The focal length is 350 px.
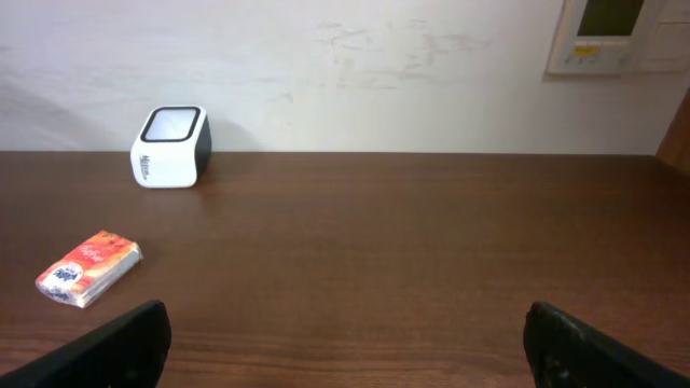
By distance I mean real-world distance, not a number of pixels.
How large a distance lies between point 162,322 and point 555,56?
2.118ft

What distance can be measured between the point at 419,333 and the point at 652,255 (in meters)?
0.297

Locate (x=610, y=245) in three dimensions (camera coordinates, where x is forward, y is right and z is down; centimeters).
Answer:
(40.0, 31.1, 6.1)

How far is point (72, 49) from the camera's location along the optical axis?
550mm

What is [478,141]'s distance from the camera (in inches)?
24.51

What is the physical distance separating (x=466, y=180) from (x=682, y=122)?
1.310ft

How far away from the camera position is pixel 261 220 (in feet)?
1.448

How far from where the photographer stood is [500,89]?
0.578m

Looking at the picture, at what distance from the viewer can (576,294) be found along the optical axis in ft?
1.090

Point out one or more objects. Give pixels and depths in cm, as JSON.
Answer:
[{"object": "pale wall", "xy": [377, 75], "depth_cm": 56.9}]

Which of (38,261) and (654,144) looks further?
(654,144)

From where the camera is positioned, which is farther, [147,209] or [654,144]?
[654,144]

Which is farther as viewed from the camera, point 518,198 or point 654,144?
point 654,144

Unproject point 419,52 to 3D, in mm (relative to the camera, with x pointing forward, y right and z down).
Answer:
(552, 123, -222)

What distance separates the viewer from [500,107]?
0.592 meters

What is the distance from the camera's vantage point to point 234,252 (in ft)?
1.265

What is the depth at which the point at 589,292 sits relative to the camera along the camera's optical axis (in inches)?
13.20

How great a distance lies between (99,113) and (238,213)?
362 mm
